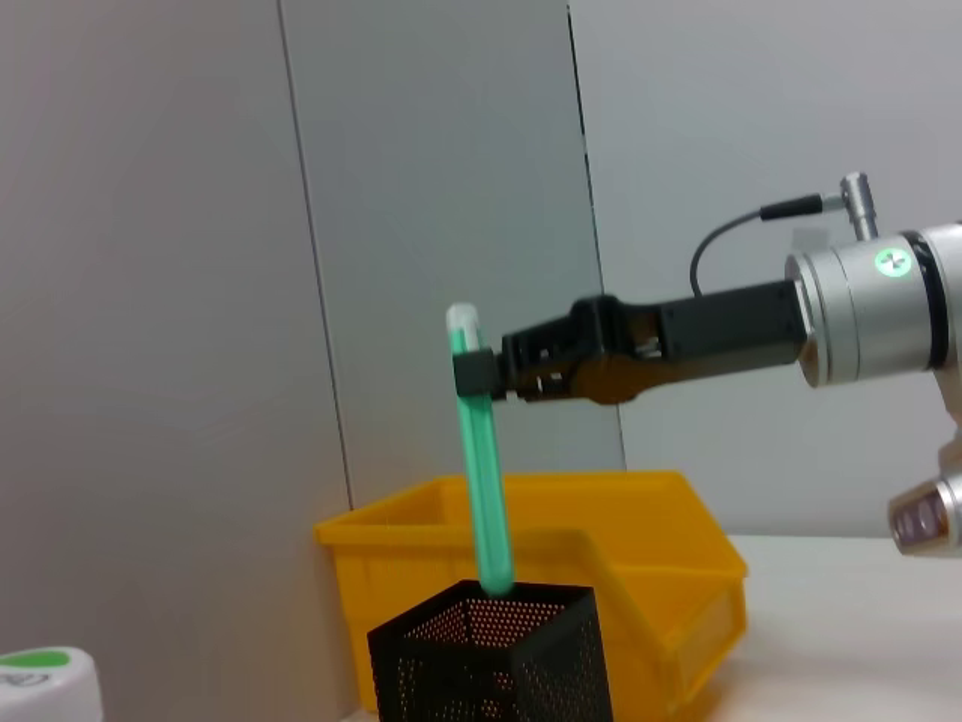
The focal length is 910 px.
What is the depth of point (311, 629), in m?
0.549
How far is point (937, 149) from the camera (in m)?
0.756
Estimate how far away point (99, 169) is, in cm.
45.8
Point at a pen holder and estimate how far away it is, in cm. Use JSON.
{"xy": [472, 655], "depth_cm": 34.6}
